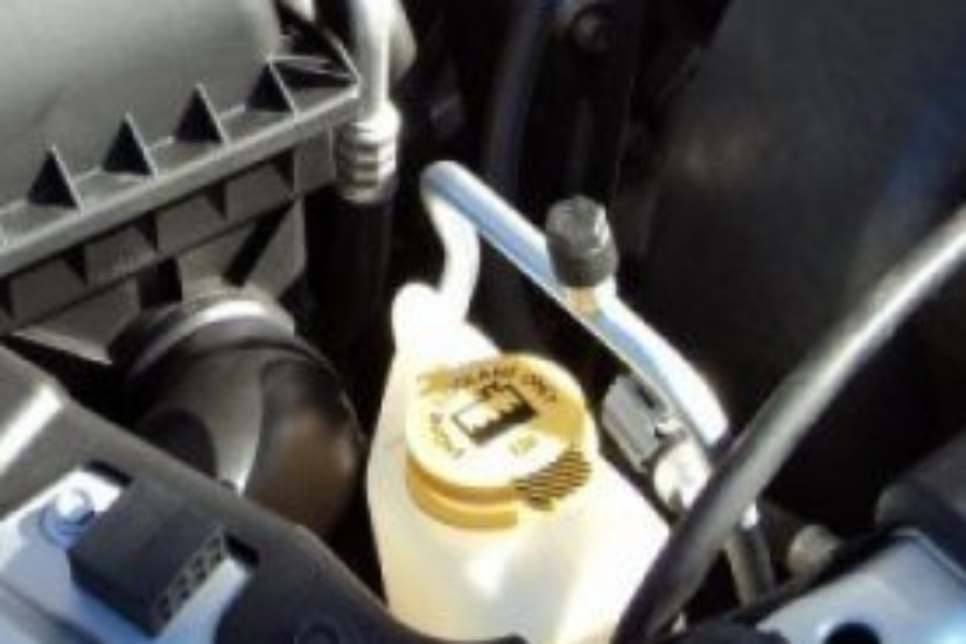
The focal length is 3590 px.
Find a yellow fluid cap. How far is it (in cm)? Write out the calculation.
Position in the image: (495, 439)
Edges: (407, 460), (589, 421)
Size in the image = √((589 - 407)² + (460 - 421)²) = 186 px
Actual size ≈ 6.7 cm
Distance from the camera = focal length · actual size / size in the image = 3590 · 6.7 / 186 = 129.3 cm
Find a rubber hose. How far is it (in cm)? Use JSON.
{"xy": [820, 393], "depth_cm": 123.4}
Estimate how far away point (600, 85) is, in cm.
159.7
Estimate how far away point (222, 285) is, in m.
1.477
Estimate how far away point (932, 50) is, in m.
1.391
